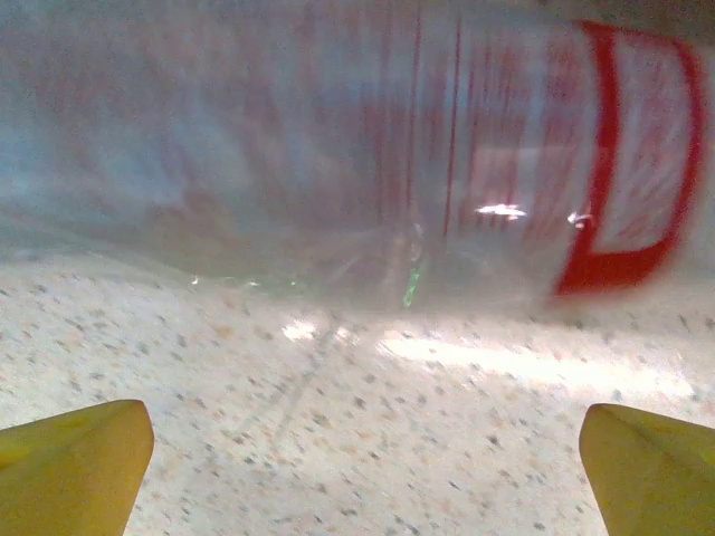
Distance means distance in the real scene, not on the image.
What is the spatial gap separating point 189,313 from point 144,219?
0.096 ft

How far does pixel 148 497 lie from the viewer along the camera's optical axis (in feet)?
0.503

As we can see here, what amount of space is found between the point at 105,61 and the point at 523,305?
0.123 metres

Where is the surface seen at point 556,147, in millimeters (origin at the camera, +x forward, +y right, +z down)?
(100, 46, -28)

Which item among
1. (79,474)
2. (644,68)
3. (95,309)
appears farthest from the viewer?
(95,309)

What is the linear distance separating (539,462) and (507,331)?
0.045 metres

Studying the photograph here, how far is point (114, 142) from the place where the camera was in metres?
0.114

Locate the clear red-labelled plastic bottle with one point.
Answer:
[335,145]

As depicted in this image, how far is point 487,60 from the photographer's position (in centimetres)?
9.6

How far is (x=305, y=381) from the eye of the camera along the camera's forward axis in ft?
0.425

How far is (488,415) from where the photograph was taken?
0.411 ft

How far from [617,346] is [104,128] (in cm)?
14.6

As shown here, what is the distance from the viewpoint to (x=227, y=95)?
0.106 m

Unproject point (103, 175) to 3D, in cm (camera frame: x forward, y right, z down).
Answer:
(11.7, -6.9, -2.5)

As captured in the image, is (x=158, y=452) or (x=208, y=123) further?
(x=158, y=452)

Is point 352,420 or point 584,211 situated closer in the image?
point 584,211

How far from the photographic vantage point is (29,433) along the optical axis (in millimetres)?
74

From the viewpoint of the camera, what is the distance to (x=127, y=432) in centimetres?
8.6
